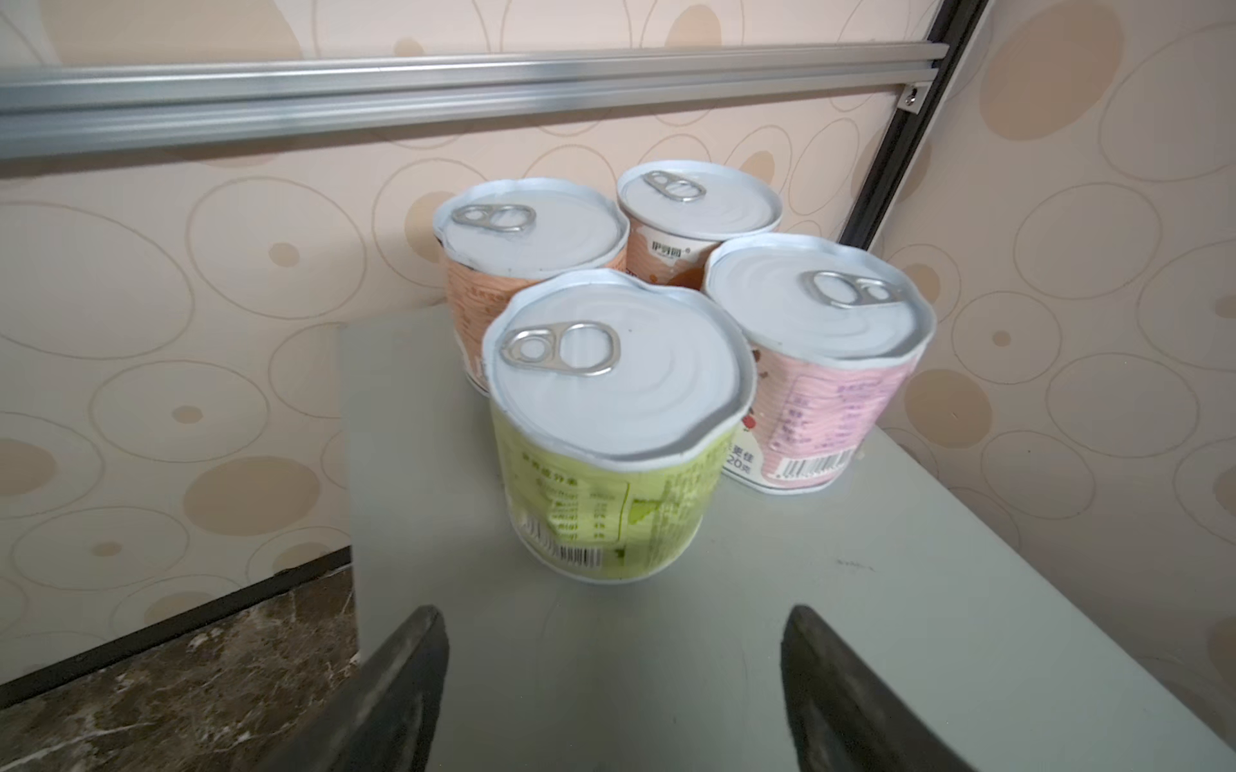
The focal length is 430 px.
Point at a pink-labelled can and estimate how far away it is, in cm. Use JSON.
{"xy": [834, 317], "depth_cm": 13.9}
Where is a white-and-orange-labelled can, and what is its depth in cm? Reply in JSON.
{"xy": [521, 231], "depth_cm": 16.4}
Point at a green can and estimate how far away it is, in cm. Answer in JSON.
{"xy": [620, 365], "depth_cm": 11.9}
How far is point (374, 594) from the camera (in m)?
0.131
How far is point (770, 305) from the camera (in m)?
0.141
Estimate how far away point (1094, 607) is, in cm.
49.7
